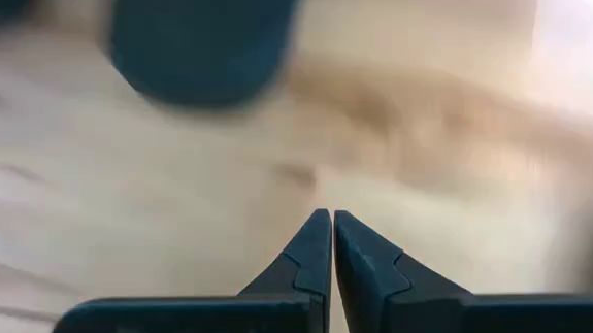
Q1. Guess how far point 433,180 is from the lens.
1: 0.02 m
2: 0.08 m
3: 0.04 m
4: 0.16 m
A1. 4

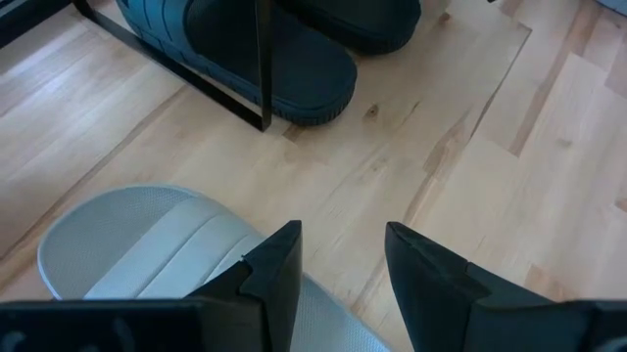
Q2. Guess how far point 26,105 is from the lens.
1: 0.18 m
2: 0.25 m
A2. 2

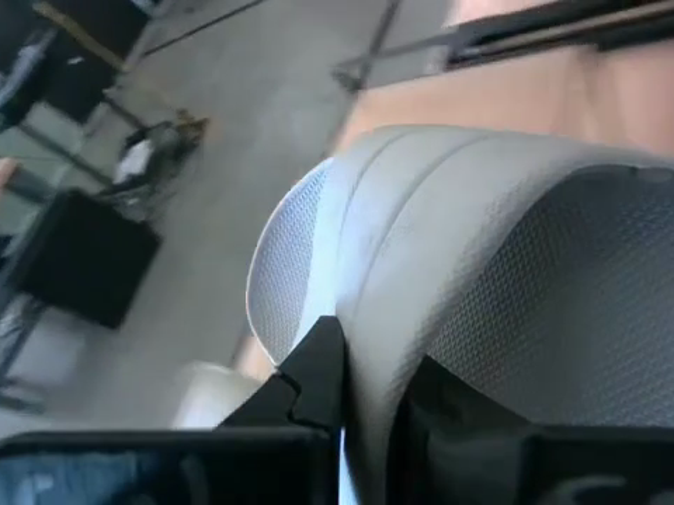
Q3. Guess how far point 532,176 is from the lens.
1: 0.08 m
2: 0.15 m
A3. 1

